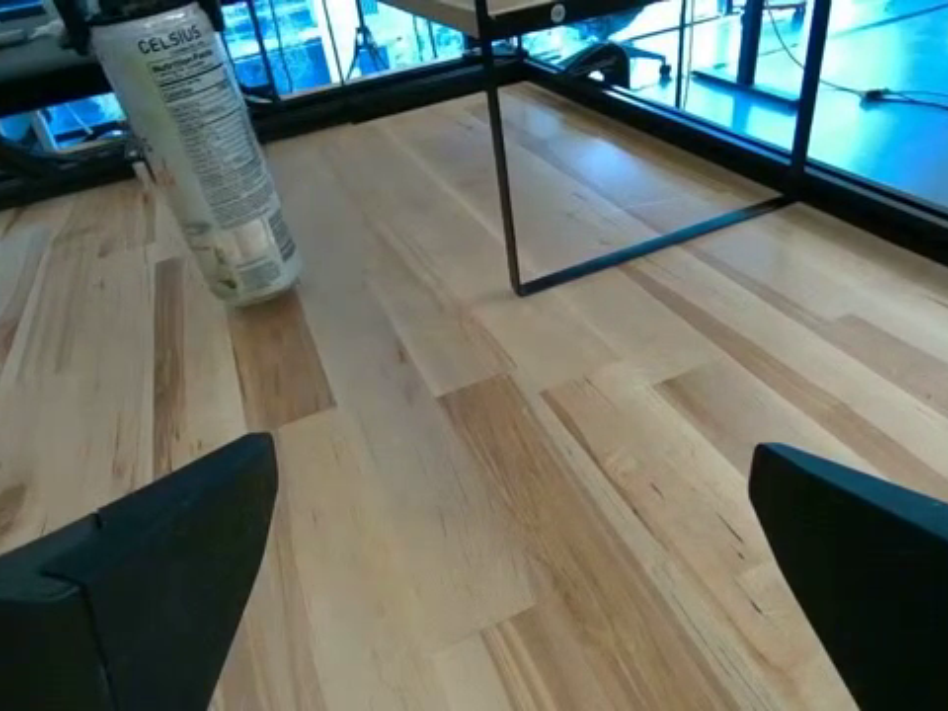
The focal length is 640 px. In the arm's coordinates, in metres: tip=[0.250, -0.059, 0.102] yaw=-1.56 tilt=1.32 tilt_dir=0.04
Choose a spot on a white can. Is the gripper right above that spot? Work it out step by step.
White can: pixel (160, 50)
Spot straight below the gripper: below the image
Error right in the image ≈ -0.146 m
Error up in the image ≈ 0.241 m
Image right, in the arm's axes = (cos(yaw), sin(yaw)) = (cos(-1.56), sin(-1.56)) = (0.011, -1.000)
Image up, in the arm's axes = (-sin(yaw), cos(yaw)) = (1.000, 0.011)
Move = error right × image right + error up × image up = -0.146 × (0.011, -1.000) + 0.241 × (1.000, 0.011) = (0.239, 0.149) m
New position = tip + move = (0.250, -0.059) + (0.239, 0.149) = (0.489, 0.090) m
Length of the move = √(0.239² + 0.149²) = 0.282 m
Lined up (within 0.02 m)? 0.282 ≥ 0.02, so no
